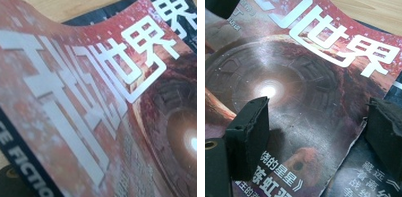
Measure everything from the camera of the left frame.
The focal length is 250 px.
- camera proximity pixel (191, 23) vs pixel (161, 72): Pixel (161, 72)
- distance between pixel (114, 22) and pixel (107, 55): 3.6cm
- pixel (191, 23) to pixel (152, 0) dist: 4.0cm
